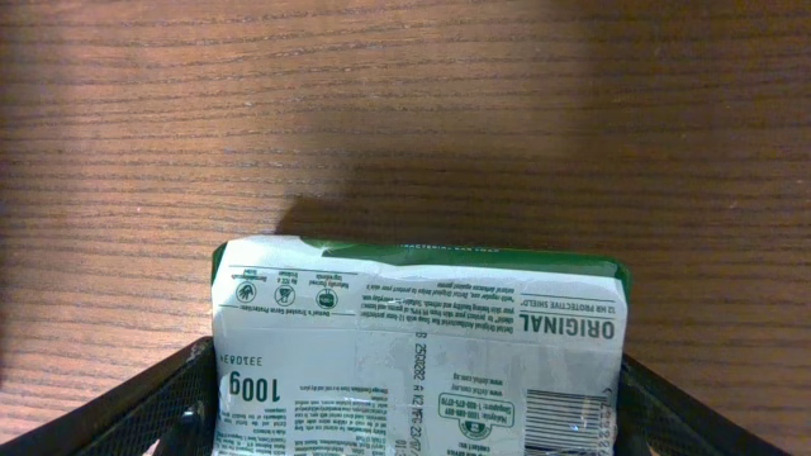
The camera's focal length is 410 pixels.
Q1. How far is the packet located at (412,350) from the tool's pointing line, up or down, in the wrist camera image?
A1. Up by 1.2 cm.

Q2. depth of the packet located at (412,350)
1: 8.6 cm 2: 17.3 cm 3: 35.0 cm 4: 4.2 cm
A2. 1

